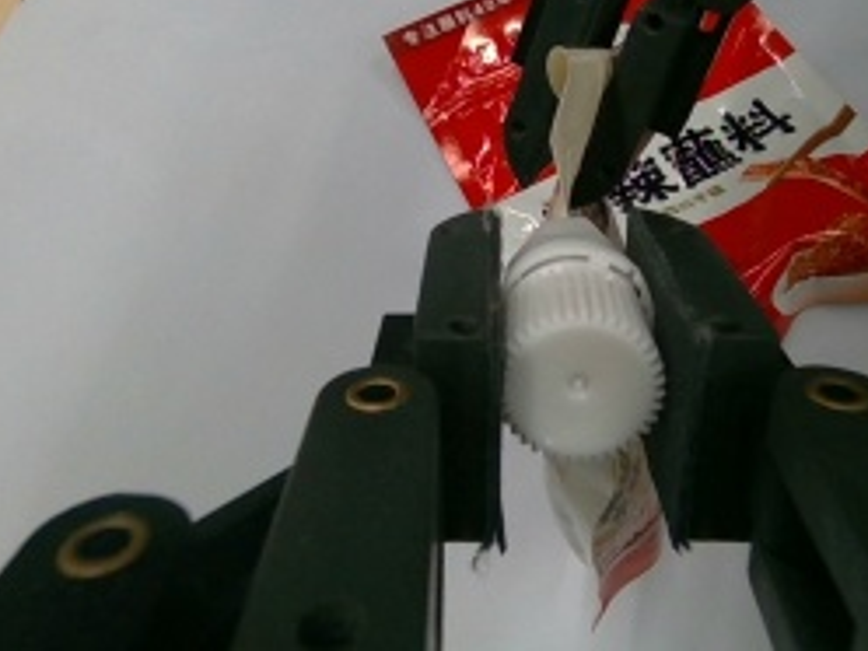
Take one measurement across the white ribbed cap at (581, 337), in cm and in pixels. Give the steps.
Physical size ≈ 1.6 cm
Edges: (509, 337), (649, 337)
Size in pixels = 649 - 509 = 140 px
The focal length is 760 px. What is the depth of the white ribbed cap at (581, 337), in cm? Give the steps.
Depth = focal length × physical size / size in pixels = 760 × 1.6 / 140 = 8.7 cm
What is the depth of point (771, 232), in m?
0.271
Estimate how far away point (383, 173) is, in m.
0.336
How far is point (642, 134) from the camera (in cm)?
13.7
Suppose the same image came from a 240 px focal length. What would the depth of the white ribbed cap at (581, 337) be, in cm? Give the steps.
Depth = focal length × physical size / size in pixels = 240 × 1.6 / 140 = 2.7 cm
